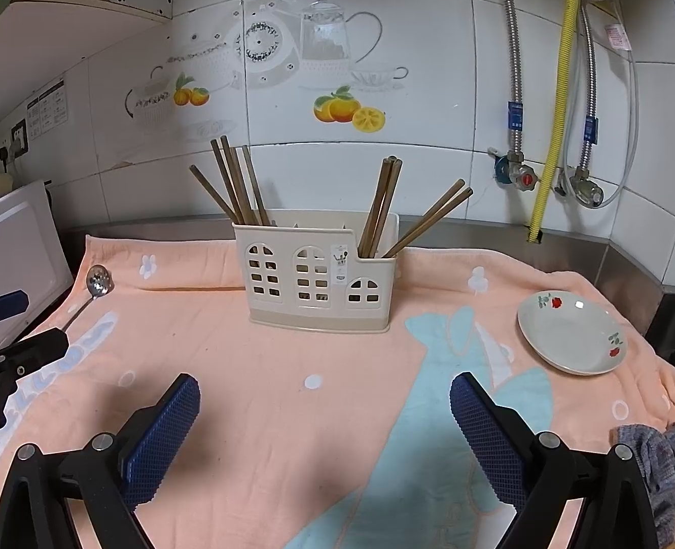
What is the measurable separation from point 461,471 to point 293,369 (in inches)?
8.37

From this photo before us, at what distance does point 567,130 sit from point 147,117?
2.158 ft

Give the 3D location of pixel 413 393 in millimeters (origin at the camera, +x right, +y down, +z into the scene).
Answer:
(83, 127, 311)

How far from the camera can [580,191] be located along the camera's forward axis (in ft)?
1.162

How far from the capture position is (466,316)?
42.8cm

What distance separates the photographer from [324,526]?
0.608ft

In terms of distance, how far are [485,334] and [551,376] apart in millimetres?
114

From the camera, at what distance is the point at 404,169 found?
427mm

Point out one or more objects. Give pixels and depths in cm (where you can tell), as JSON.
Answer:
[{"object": "cream utensil holder", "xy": [319, 279], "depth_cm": 36.6}, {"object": "peach towel", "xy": [273, 375], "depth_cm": 33.4}, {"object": "white appliance", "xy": [4, 253]}, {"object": "slotted metal spoon", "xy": [93, 289], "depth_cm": 46.6}, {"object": "grey rag", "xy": [659, 472]}]

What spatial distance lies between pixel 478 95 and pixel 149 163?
1.746 feet

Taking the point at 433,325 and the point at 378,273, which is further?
the point at 433,325

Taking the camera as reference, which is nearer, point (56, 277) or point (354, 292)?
point (354, 292)

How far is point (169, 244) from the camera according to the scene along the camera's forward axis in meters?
0.479

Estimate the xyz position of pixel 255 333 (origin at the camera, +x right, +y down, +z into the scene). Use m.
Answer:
(-0.107, 0.077, 0.397)

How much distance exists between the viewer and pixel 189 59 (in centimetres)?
35.6

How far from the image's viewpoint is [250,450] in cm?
24.7

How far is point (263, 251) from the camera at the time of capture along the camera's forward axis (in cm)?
35.9

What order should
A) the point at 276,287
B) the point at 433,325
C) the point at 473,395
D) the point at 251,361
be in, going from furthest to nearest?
1. the point at 433,325
2. the point at 276,287
3. the point at 251,361
4. the point at 473,395
